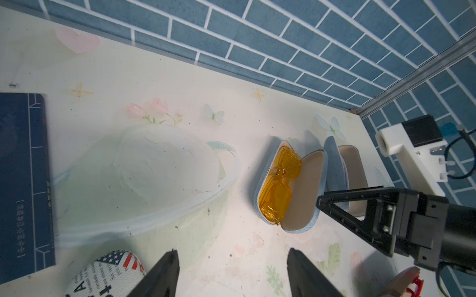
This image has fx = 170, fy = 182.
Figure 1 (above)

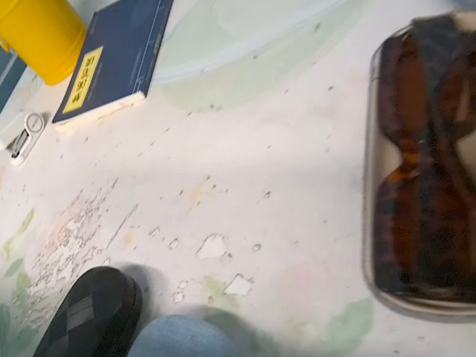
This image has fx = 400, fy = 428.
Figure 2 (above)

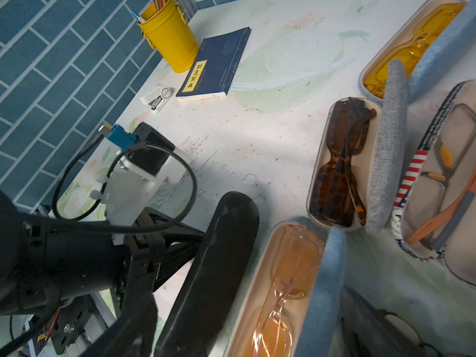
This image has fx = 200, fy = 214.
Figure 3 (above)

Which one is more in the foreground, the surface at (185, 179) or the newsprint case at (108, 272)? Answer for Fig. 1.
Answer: It looks like the newsprint case at (108, 272) is nearer.
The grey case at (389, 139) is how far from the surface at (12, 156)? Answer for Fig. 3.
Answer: Close to 73.8 centimeters.
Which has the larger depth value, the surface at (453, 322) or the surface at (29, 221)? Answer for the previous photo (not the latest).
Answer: The surface at (29, 221) is further.
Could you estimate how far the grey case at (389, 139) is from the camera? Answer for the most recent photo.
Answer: 15.2 centimeters from the camera.
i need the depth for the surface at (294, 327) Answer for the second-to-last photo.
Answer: The depth is 22.0 centimeters.
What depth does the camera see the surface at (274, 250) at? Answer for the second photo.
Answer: Maybe 25.4 centimeters.
